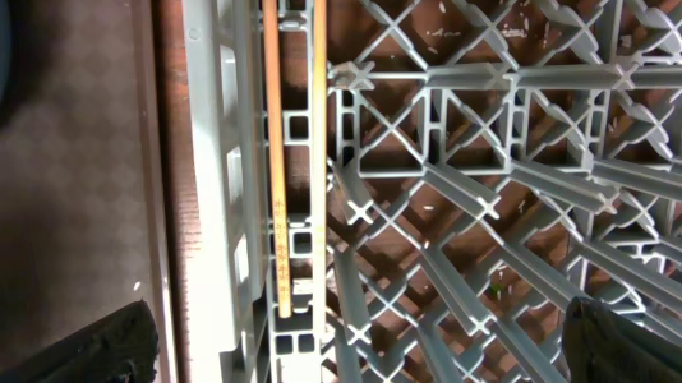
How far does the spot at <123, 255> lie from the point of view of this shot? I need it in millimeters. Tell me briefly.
Approximately 251mm.
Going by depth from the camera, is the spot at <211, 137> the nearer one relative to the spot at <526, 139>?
Yes
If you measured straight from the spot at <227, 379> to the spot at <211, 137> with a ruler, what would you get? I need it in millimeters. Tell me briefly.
They're about 101mm apart.
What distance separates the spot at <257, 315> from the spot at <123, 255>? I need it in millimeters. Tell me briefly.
Best guess: 91mm.
